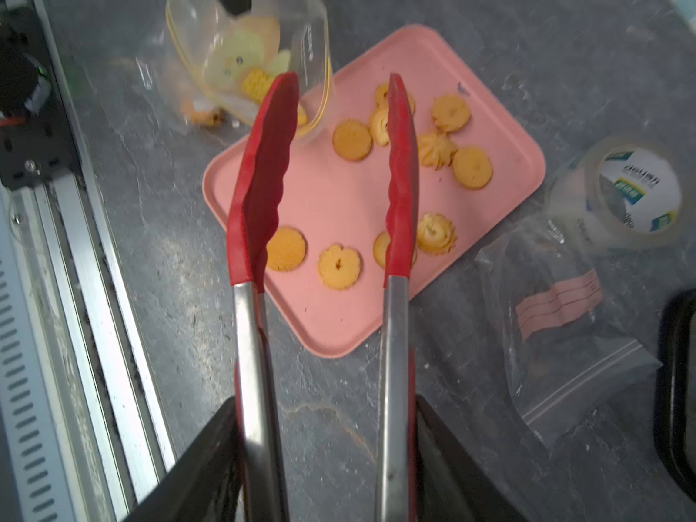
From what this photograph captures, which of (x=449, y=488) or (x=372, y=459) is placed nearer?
(x=449, y=488)

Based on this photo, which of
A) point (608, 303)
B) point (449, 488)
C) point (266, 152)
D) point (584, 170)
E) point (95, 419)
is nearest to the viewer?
point (449, 488)

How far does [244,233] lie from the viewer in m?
0.093

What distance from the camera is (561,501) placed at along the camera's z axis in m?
0.281

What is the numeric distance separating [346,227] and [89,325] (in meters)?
0.264

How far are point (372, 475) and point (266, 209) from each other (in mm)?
257

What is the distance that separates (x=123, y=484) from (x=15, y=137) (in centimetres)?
33.0

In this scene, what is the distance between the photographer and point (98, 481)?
0.239 meters

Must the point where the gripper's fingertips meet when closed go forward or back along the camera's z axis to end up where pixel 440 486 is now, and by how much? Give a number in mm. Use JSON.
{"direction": "back", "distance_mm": 25}

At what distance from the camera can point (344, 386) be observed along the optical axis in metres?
0.274

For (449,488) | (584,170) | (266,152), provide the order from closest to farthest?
(449,488) → (266,152) → (584,170)

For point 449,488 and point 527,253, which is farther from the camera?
point 527,253

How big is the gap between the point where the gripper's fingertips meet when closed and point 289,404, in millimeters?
190

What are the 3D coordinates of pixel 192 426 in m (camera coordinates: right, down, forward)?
(-0.139, 0.137, 0.254)

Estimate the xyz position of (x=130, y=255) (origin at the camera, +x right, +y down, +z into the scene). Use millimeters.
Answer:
(-213, -5, 270)

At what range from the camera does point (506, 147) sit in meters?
0.327

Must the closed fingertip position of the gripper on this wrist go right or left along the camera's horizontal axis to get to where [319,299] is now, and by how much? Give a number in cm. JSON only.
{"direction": "left", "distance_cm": 2.1}

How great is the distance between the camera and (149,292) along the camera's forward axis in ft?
0.876

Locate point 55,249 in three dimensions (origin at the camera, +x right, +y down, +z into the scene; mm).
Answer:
(-287, -10, 264)

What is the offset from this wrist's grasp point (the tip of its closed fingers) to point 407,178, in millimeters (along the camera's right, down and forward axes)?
(27, -75, 8)

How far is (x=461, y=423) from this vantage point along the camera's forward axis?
282 millimetres

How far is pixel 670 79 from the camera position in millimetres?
364

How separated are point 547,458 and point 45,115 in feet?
1.910

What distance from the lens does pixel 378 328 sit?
0.286 m

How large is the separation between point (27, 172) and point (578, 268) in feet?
1.738

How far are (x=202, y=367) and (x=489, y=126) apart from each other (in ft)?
1.225

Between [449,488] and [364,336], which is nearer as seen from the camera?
[449,488]
